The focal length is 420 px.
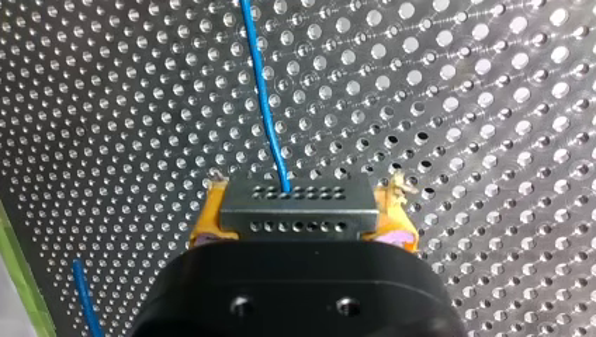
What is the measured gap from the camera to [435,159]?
283 millimetres

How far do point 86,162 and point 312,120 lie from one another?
23.5cm

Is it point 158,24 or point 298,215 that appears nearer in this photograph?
point 298,215

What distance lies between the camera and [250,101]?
31.8cm

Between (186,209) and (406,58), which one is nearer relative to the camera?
(406,58)

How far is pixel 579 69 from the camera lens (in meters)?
0.237

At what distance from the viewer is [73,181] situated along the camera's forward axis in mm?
418

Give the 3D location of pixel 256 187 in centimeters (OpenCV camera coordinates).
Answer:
(-1.1, 0.4, 12.0)

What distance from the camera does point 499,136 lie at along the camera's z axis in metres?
0.264

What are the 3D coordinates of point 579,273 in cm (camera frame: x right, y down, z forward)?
(18.7, 6.6, 27.8)

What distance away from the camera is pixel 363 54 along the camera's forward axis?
0.274 meters

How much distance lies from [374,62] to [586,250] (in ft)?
0.600

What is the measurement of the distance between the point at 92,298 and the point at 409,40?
0.438m

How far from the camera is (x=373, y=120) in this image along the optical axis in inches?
11.34

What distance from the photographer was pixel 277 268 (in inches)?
3.21

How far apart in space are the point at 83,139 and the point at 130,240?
0.354ft

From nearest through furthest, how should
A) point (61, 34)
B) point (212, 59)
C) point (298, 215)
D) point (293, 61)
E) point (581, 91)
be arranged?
point (298, 215) → point (581, 91) → point (293, 61) → point (212, 59) → point (61, 34)
